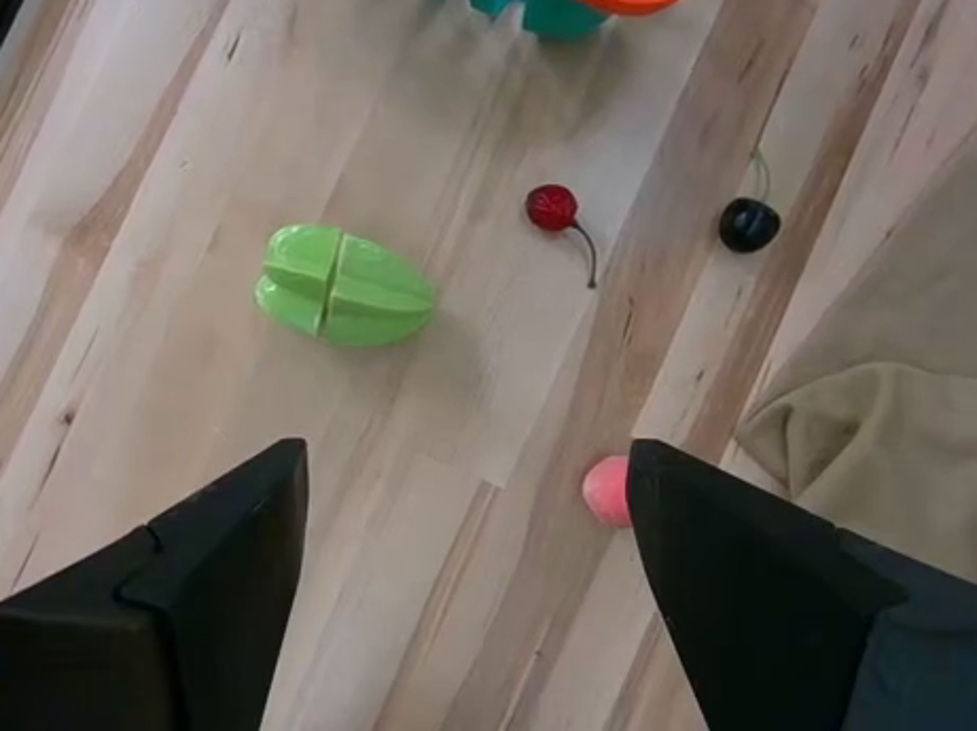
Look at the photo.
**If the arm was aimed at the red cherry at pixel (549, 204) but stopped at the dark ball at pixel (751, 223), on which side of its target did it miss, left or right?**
Right.

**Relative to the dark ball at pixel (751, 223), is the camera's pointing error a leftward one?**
Yes.

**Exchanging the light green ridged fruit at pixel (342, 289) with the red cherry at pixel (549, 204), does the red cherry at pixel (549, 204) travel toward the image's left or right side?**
Left.

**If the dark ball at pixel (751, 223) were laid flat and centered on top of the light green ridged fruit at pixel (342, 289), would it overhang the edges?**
No.

